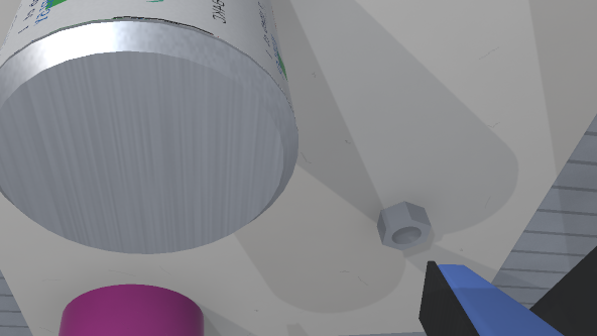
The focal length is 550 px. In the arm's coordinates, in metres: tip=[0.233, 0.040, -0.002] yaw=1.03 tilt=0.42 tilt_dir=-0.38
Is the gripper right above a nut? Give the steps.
Nut: at (402, 219)
Where the gripper would land: (203, 207)
Error right in the picture ≈ 0.108 m
Error up in the picture ≈ -0.137 m
Picture right, in the arm's axes = (cos(yaw), sin(yaw)) = (cos(1.03), sin(1.03)) = (0.515, 0.857)
Picture up, in the arm's axes = (-sin(yaw), cos(yaw)) = (-0.857, 0.515)
Move = error right × picture right + error up × picture up = 0.108 × (0.515, 0.857) + (-0.137) × (-0.857, 0.515) = (0.173, 0.022) m
New position = tip + move = (0.233, 0.040) + (0.173, 0.022) = (0.406, 0.062) m
Distance to move = √(0.173² + 0.022²) = 0.174 m
Lined up (within 0.02 m)? 0.174 ≥ 0.02, so no
